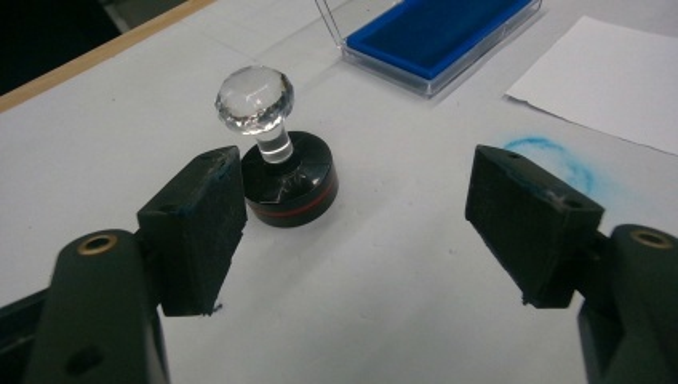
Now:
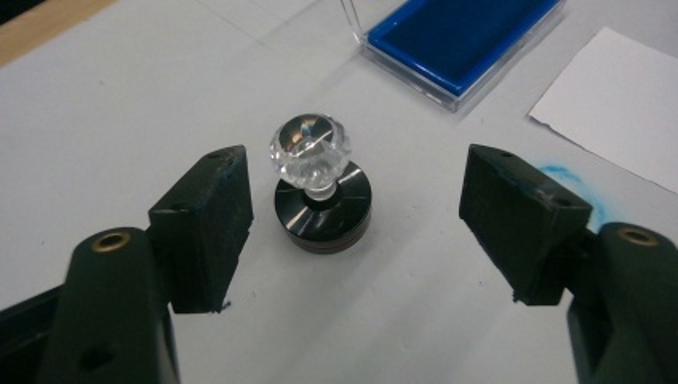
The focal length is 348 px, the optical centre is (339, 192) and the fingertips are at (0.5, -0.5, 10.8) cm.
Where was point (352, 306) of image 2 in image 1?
[310, 277]
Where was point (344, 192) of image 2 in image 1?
[304, 157]
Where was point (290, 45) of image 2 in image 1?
[279, 58]
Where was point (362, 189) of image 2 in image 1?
[322, 156]
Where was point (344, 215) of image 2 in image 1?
[303, 179]
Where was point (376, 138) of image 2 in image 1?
[350, 125]
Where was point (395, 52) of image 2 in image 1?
[372, 50]
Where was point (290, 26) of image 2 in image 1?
[282, 45]
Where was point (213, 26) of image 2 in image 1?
[216, 51]
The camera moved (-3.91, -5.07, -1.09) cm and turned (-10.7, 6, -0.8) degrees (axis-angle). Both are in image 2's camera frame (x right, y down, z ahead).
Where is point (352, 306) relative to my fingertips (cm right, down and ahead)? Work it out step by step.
Same point in image 1: (310, 277)
Lens distortion: small
Corrected for the turn = (310, 277) rotated by (10.7, -6, 0.8) degrees = (273, 210)
Disparity in y = 210 - 306 = -96 px
Pixels from centre = 210 - 192 = 18 px
Depth = (focal length * move down - pixels from centre * move ahead) / disparity = (348 * (-5.07) - 18 * (-1.09)) / (-96) = (-1764.36 - (-19.62)) / (-96) = -1744.74 / (-96) = 18.2 cm
Right of the camera = (x - centre x) * depth / focal length = (352 - 339) * 18.2 / 348 = 0.7 cm
Down from the camera = (y - centre y) * depth / focal length = (306 - 192) * 18.2 / 348 = 6.0 cm
Offset = (right, down, depth) - fingertips = (0.7, 6.0, 18.2) - (0.5, -0.5, 10.8) = (0.2, 6.5, 7.4) cm
Between the fingers? no
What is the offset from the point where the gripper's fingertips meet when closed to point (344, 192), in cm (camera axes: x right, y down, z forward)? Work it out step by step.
Same point in image 1: (304, 157)
Lens distortion: small
Corrected for the turn = (304, 157) rotated by (10.7, -6, 0.8) degrees = (265, 87)
Disparity in y = 87 - 192 = -105 px
Pixels from centre = 87 - 192 = -105 px
Depth = (focal length * move down - pixels from centre * move ahead) / disparity = (348 * (-5.07) - (-105) * (-1.09)) / (-105) = (-1764.36 - 114.45) / (-105) = -1878.81 / (-105) = 17.9 cm
Right of the camera = (x - centre x) * depth / focal length = (344 - 339) * 17.9 / 348 = 0.3 cm
Down from the camera = (y - centre y) * depth / focal length = (192 - 192) * 17.9 / 348 = 0.0 cm
Offset = (right, down, depth) - fingertips = (0.3, 0.0, 17.9) - (0.5, -0.5, 10.8) = (-0.2, 0.5, 7.1) cm
Between the fingers? no
